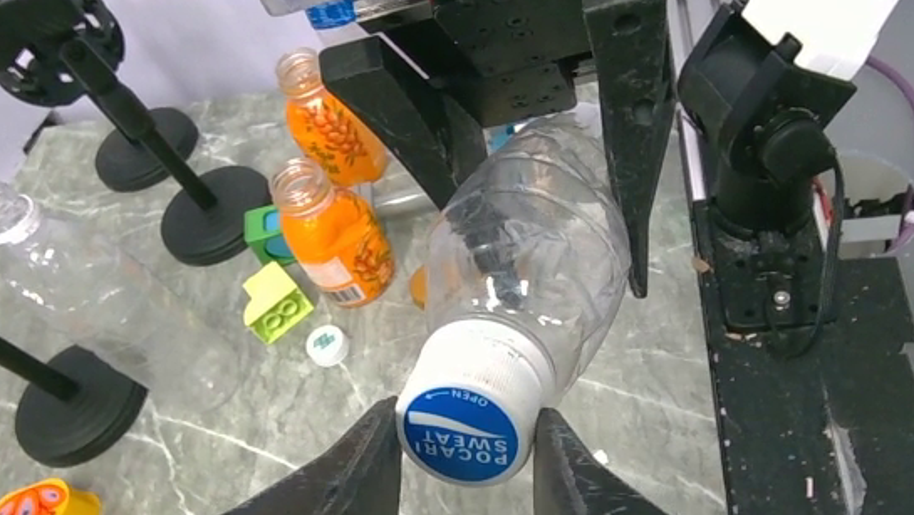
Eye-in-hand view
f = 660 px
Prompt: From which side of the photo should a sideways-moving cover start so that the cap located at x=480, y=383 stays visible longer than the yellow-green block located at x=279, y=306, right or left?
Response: left

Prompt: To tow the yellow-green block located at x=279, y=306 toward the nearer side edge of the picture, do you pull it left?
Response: yes

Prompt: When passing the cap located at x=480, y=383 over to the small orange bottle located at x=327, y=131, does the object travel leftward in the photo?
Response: yes

